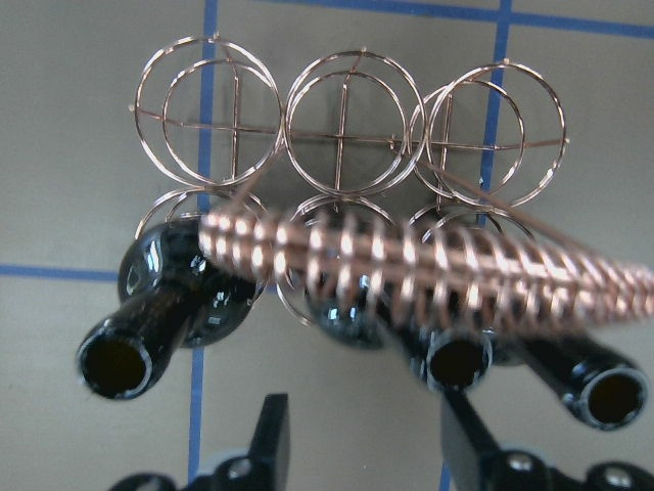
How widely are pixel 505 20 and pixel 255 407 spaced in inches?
15.68

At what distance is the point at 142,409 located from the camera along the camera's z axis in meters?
0.43

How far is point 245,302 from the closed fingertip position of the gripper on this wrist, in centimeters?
11.3

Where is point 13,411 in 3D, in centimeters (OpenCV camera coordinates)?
(-29.0, 15.4, 42.6)

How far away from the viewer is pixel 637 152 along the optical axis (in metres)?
0.41

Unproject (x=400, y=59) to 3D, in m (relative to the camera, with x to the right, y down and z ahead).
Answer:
(0.055, -0.151, 0.389)

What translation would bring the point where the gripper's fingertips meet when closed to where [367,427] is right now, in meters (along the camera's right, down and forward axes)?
(0.021, 0.112, 0.281)

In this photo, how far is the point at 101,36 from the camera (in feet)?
1.24

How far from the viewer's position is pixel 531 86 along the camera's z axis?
398mm

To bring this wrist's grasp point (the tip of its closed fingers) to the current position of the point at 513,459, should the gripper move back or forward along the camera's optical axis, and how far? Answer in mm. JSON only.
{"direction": "back", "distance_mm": 49}

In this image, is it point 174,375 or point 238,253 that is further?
point 174,375

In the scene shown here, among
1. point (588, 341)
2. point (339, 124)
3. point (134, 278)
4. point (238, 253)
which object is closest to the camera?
point (238, 253)

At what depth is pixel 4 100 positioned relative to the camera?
38.3 centimetres

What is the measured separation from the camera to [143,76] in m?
0.38

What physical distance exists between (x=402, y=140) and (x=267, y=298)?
17.9 centimetres

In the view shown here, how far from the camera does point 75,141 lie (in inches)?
15.36

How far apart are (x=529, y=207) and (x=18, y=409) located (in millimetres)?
493

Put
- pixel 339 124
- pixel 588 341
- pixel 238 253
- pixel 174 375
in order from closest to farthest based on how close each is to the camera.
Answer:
pixel 238 253 < pixel 588 341 < pixel 339 124 < pixel 174 375

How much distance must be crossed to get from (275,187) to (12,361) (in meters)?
0.28

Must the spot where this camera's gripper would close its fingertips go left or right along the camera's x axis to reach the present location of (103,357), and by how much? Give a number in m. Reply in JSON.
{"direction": "left", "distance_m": 0.087}

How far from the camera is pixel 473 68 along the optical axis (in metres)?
0.39

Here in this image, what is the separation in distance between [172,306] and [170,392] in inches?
11.10

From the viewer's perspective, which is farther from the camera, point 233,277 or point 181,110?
point 181,110

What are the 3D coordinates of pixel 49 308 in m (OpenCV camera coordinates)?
(-0.248, 0.058, 0.412)

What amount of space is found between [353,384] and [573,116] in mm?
304

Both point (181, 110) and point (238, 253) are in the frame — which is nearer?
point (238, 253)

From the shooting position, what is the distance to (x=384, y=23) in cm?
38.4
